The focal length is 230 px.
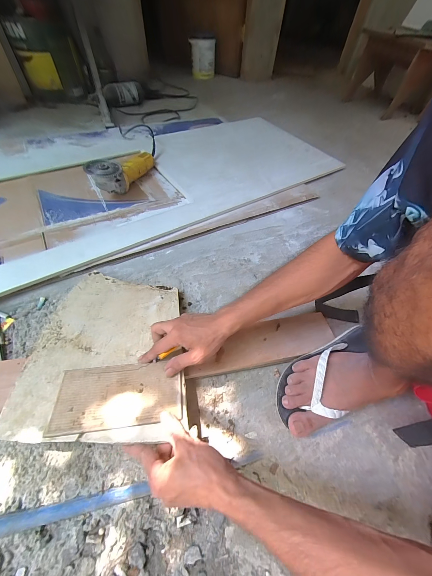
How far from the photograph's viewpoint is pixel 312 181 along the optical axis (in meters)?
0.89

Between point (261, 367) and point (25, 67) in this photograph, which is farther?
point (25, 67)

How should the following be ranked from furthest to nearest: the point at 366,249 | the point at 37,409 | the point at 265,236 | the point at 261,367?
1. the point at 265,236
2. the point at 261,367
3. the point at 37,409
4. the point at 366,249

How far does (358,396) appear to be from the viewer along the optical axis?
38.2 centimetres

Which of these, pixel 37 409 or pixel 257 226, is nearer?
pixel 37 409

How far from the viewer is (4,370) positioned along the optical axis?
1.308 feet

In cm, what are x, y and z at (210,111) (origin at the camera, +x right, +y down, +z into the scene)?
(-3.0, -92.4, 118.7)

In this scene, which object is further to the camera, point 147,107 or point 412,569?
point 147,107

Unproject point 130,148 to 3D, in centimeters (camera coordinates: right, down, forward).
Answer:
(-36.1, -58.6, 95.7)

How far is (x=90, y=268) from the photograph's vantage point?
0.56 meters

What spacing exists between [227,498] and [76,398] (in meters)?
0.27

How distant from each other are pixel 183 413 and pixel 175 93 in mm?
1680

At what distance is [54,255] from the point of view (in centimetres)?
55.3

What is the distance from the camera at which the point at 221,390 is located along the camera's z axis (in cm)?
43.8

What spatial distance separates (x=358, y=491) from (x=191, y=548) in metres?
0.28

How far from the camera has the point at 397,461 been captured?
0.39 m

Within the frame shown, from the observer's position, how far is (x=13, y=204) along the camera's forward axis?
656mm

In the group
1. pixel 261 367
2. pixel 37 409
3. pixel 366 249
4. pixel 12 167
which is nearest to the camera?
pixel 366 249

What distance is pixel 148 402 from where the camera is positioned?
0.36 m

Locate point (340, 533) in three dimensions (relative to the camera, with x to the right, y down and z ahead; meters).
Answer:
(0.111, 0.219, 0.202)

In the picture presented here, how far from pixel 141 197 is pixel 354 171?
0.88m

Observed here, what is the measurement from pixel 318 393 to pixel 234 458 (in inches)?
7.05

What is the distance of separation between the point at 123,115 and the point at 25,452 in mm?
1355
